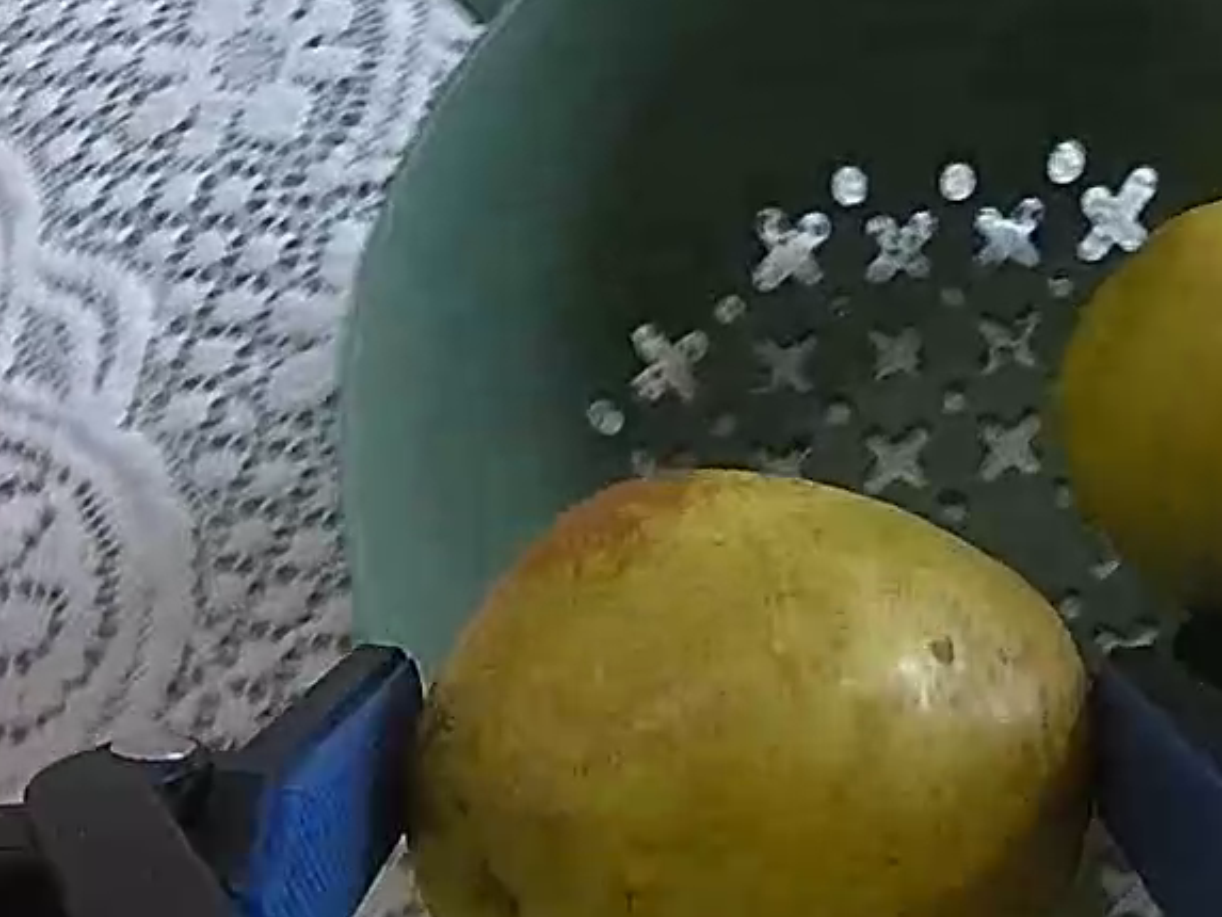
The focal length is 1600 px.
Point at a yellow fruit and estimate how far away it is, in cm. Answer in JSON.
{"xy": [756, 755], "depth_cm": 11.8}
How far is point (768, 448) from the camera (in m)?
0.282
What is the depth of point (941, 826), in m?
0.121
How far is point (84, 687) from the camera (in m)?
0.261
